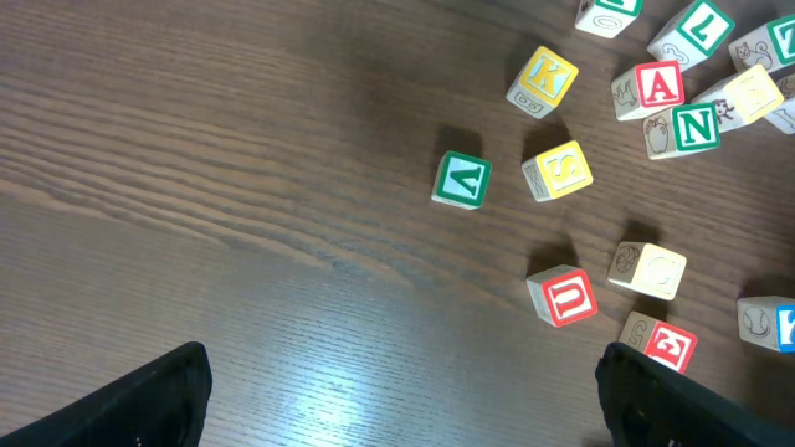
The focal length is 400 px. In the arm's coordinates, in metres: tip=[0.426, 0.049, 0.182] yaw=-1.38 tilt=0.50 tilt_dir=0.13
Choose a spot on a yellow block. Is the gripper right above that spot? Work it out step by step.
Yellow block: pixel (548, 76)
Spot straight below the gripper: (389, 285)
Gap right in the image ≈ 0.101 m
Gap up in the image ≈ 0.138 m
Image right, in the arm's axes = (cos(yaw), sin(yaw)) = (cos(-1.38), sin(-1.38)) = (0.190, -0.982)
Image up, in the arm's axes = (-sin(yaw), cos(yaw)) = (0.982, 0.190)
Move = gap right × image right + gap up × image up = 0.101 × (0.190, -0.982) + 0.138 × (0.982, 0.190) = (0.155, -0.073) m
Goal = tip + move = (0.426, 0.049) + (0.155, -0.073) = (0.581, -0.024) m
Length of the move = √(0.155² + (-0.073)²) = 0.171 m
Lined up (within 0.02 m)? 0.171 ≥ 0.02, so no
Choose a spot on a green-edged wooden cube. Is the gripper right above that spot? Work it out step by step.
Green-edged wooden cube: pixel (465, 171)
Spot straight below the gripper: (389, 285)
Gap right in the image ≈ 0.047 m
Gap up in the image ≈ 0.075 m
Image right, in the arm's axes = (cos(yaw), sin(yaw)) = (cos(-1.38), sin(-1.38)) = (0.190, -0.982)
Image up, in the arm's axes = (-sin(yaw), cos(yaw)) = (0.982, 0.190)
Move = gap right × image right + gap up × image up = 0.047 × (0.190, -0.982) + 0.075 × (0.982, 0.190) = (0.083, -0.032) m
Goal = tip + move = (0.426, 0.049) + (0.083, -0.032) = (0.509, 0.017) m
Length of the move = √(0.083² + (-0.032)²) = 0.089 m
Lined up (within 0.02 m)? 0.089 ≥ 0.02, so no
